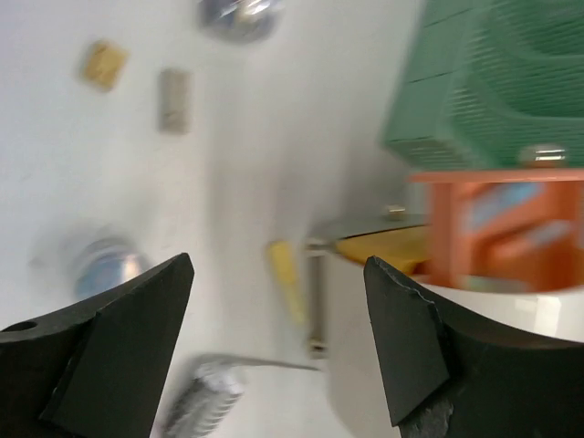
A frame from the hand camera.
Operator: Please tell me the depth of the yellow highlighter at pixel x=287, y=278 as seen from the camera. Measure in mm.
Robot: The depth is 392 mm.
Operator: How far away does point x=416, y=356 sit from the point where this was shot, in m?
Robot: 0.088 m from the camera.
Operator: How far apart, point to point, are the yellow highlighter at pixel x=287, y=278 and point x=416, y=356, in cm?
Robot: Just about 30.7 cm.
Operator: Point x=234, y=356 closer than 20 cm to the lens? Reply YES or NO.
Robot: NO
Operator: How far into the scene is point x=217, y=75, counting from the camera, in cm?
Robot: 34.1 cm or so.
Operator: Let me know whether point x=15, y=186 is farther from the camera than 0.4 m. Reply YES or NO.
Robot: NO
